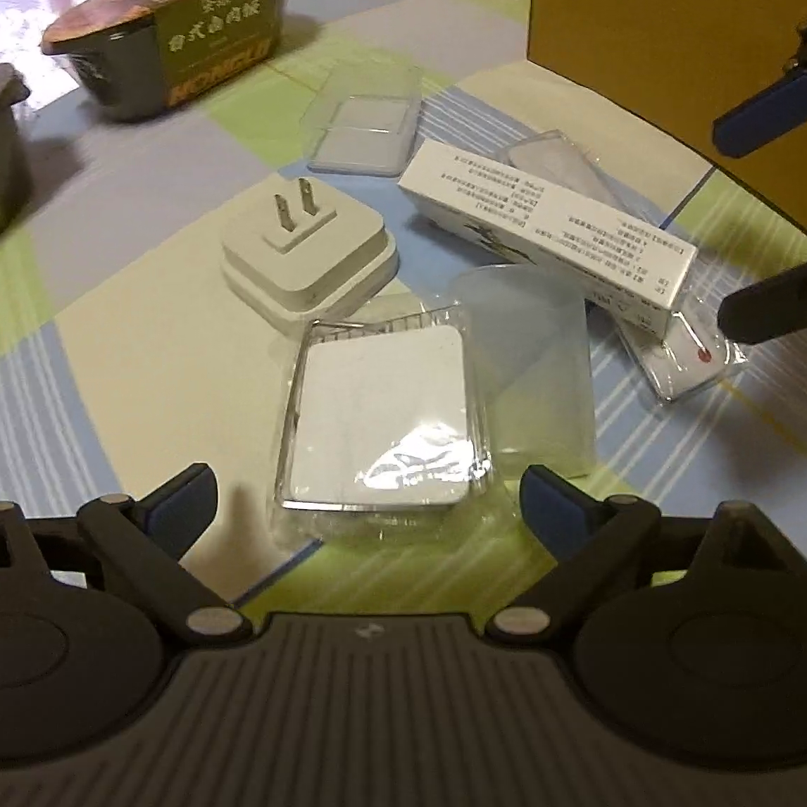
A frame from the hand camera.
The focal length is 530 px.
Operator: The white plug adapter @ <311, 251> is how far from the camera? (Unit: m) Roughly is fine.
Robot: Around 0.21m.
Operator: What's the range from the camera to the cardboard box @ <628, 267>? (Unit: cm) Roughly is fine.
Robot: I'd say 16cm.
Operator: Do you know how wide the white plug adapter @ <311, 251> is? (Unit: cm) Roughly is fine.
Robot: About 7cm, judging by the image.
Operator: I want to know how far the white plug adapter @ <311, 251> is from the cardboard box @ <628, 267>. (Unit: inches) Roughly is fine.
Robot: roughly 5in
